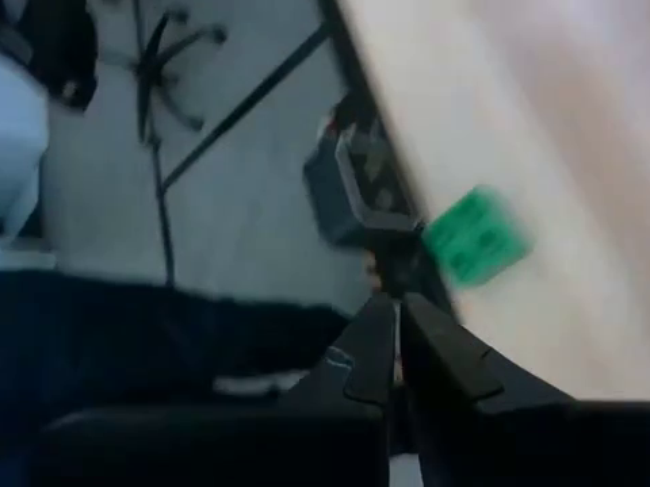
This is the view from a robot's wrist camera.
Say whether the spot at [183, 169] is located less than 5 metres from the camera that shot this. Yes
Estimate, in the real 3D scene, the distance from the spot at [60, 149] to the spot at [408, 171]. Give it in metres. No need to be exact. 3.89 metres
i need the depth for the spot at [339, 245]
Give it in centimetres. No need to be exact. 19 centimetres
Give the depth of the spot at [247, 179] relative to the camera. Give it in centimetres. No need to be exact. 172 centimetres
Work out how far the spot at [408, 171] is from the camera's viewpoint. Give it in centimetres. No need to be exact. 23 centimetres
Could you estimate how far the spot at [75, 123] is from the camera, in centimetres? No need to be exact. 328 centimetres
